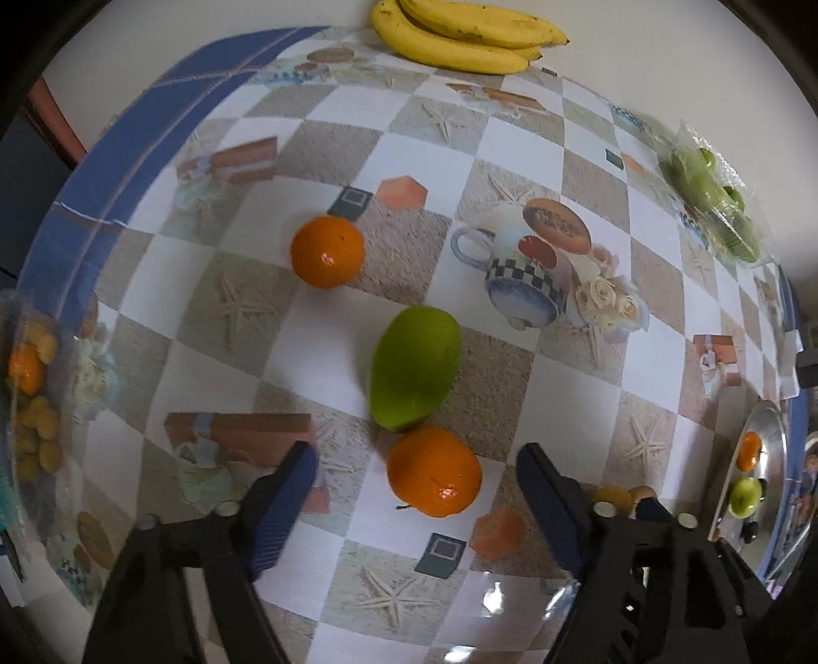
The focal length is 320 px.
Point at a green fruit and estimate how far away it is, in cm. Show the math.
Pixel: (415, 360)
Edges: (395, 431), (432, 307)
Apparent size = sqrt((432 - 395)^2 + (431 - 307)^2) = 129 px
True size ≈ 5.5 cm
Distance = focal length * true size / apparent size = 320 * 5.5 / 129 = 13.6 cm
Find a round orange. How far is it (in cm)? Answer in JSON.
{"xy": [327, 250], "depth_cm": 13.3}
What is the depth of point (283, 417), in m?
0.145
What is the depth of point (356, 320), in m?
0.158
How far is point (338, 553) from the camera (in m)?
0.135
